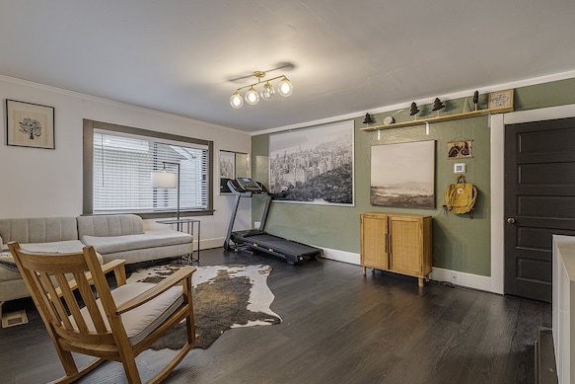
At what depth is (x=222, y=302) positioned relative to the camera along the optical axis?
302 centimetres

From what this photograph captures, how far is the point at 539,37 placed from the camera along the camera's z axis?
2357mm

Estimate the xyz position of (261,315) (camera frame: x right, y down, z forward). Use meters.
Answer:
(-0.25, 1.20, 2.73)

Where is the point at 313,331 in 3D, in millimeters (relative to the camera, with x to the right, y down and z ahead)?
(225, 1209, 2442)

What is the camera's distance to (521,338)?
7.56ft

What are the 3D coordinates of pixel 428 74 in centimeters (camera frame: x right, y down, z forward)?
(159, -132, 317)

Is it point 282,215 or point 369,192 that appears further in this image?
point 282,215

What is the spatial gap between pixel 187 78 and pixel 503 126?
12.5ft

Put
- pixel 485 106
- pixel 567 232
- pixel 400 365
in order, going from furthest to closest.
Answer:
pixel 485 106
pixel 567 232
pixel 400 365

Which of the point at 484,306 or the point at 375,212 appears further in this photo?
the point at 375,212

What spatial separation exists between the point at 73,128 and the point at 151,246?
202cm

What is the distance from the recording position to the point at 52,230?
3769 mm

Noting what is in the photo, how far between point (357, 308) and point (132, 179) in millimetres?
4055

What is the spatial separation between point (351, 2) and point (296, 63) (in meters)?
1.03

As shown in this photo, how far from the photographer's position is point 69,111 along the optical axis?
13.4 feet

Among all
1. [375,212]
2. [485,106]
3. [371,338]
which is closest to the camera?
[371,338]

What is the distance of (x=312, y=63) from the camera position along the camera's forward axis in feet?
9.64

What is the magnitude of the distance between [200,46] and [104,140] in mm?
2796

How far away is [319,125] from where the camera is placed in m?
5.26

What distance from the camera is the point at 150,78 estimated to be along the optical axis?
11.2ft

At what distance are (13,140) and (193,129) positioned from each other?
254 cm

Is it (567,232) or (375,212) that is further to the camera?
(375,212)

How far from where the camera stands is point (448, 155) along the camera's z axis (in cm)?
378
